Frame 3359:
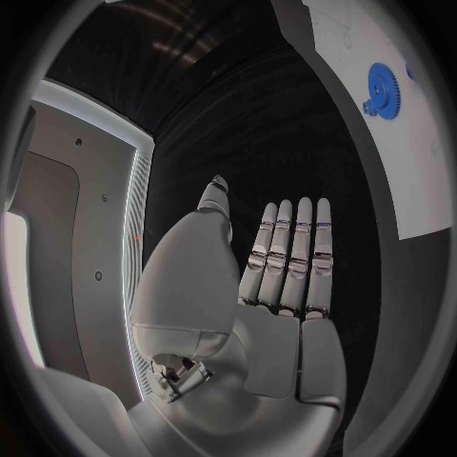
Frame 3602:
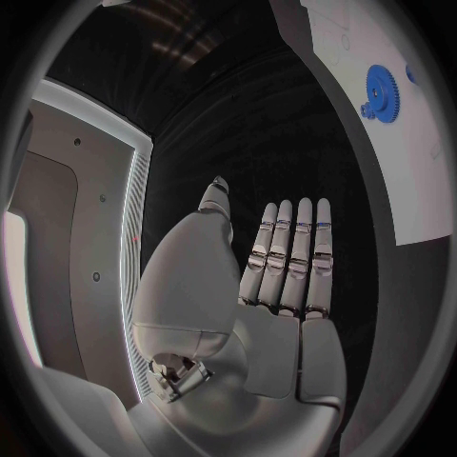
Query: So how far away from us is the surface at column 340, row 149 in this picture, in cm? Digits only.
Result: 36.3
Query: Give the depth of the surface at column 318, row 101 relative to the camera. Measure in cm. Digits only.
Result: 41.4
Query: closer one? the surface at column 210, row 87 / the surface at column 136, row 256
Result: surface at column 210, row 87
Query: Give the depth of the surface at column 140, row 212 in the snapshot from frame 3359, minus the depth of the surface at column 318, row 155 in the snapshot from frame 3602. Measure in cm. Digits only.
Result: 74.8
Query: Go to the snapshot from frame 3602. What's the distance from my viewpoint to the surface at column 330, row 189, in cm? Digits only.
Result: 38.0
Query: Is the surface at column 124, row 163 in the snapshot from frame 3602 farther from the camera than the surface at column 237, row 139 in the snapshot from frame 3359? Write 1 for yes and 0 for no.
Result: 1
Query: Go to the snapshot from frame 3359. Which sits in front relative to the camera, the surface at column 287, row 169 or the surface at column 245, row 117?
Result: surface at column 287, row 169
